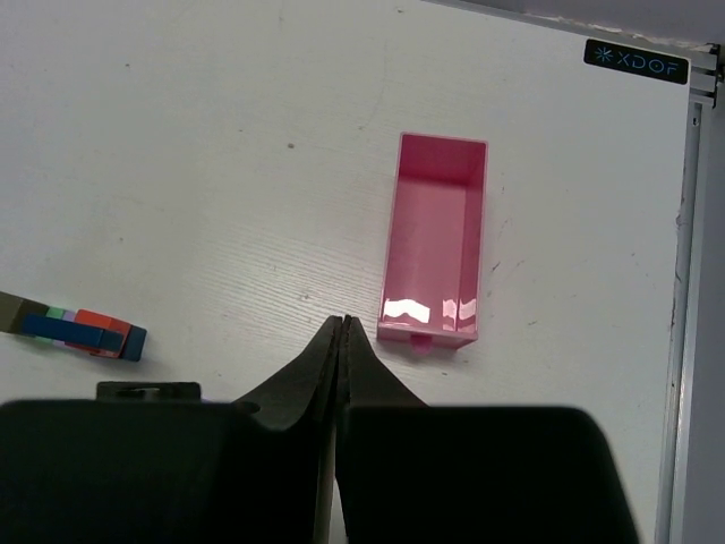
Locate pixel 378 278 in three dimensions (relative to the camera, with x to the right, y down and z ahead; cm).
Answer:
(1.5, 0.0, 41.0)

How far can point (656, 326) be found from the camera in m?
0.396

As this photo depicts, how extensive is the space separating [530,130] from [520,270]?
15.1 centimetres

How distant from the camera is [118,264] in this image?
41.6cm

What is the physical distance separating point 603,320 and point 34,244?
0.539m

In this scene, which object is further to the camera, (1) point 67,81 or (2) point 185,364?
(1) point 67,81

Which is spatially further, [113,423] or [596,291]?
[596,291]

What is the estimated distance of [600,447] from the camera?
0.033 meters

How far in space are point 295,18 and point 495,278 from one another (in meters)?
0.361

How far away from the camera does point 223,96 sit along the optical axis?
1.525 ft

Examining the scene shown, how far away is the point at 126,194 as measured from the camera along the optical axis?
43.6 cm

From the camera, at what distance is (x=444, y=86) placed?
0.466 metres

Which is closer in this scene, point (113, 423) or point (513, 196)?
point (113, 423)

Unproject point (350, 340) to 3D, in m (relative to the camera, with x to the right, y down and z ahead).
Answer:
(-0.003, 0.017, 0.122)

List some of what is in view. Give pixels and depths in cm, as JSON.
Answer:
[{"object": "tray", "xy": [435, 257], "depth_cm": 41.3}, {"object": "wood block tower", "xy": [75, 328], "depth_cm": 31.1}]

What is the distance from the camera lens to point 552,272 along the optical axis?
411 millimetres

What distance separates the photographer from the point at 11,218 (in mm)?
430
